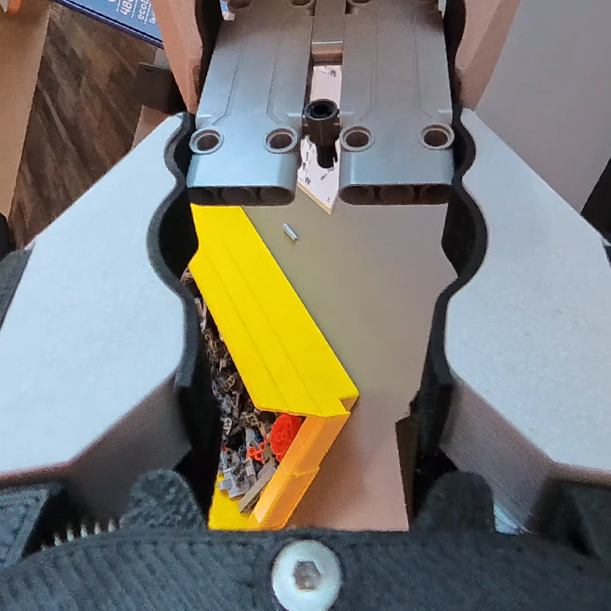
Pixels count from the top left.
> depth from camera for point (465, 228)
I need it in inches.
3.9in
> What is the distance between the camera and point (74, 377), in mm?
77mm
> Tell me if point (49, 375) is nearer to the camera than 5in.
yes
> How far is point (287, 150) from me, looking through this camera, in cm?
11.6cm
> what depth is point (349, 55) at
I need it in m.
0.127m
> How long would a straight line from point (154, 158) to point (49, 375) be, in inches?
2.0in
